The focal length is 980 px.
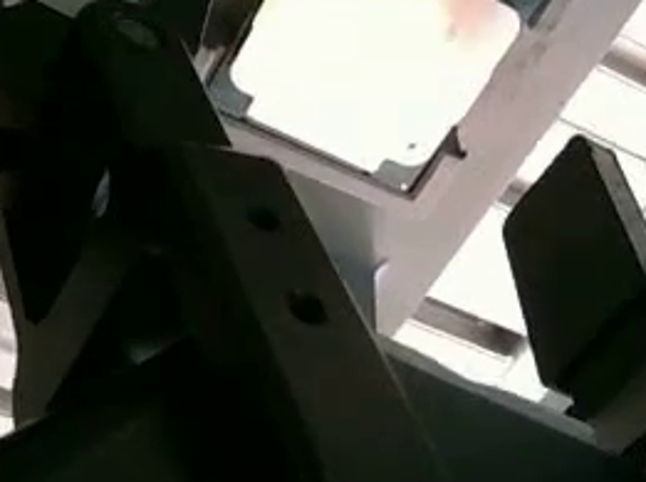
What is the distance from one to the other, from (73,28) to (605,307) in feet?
0.25

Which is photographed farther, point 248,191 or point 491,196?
point 491,196

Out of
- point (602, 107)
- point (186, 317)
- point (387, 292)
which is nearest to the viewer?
point (186, 317)

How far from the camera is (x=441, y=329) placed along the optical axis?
250mm

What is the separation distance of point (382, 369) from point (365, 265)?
14.3 cm

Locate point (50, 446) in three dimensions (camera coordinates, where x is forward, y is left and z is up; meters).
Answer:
(0.072, 0.019, -0.014)

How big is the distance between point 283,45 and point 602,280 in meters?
0.07

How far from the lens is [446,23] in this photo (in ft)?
0.56

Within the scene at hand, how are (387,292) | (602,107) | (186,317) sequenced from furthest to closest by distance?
(387,292), (602,107), (186,317)

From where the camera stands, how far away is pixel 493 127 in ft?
0.66

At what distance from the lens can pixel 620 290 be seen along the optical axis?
0.421 ft

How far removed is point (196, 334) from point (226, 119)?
10.5 centimetres

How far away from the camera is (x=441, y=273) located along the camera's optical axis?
227mm

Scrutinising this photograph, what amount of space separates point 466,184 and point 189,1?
9.7 cm

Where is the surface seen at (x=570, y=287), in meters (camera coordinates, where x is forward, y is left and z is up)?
(0.137, -0.034, -0.006)

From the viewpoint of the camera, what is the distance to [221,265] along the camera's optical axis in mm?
84

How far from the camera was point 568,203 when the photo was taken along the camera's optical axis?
146 millimetres

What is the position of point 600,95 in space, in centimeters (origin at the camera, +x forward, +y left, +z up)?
(20.5, -5.8, 3.1)

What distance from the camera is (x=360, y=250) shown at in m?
0.22

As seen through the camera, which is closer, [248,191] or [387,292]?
[248,191]

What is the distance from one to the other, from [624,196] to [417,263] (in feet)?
0.29

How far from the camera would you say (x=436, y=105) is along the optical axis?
18.1 cm

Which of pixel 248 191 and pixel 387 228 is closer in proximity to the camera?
pixel 248 191
